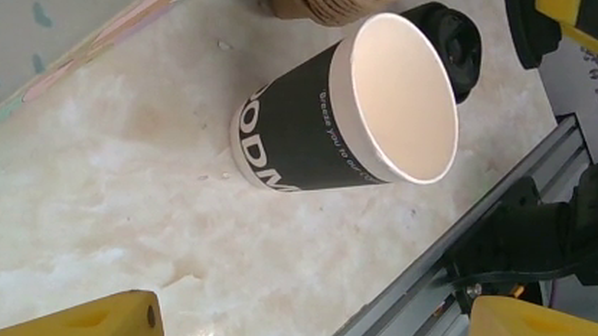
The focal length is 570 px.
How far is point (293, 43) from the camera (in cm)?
39.9
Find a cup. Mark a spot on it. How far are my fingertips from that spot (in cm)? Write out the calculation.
Where the fingertips would meet: at (316, 321), depth ≈ 9.4 cm
Cup: at (360, 116), depth ≈ 25.2 cm
Forward = object depth − fingertip depth = 25.2 − 9.4 = 15.8 cm
Right of the fingertips ≈ 2.1 cm
Down from the fingertips ≈ -3.4 cm
Straight-line distance = √(forward² + right² + down²) = √(15.8² + 2.1² + (-3.4)²) = 16.3 cm
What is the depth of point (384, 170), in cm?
26.5
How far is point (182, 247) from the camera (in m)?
0.297
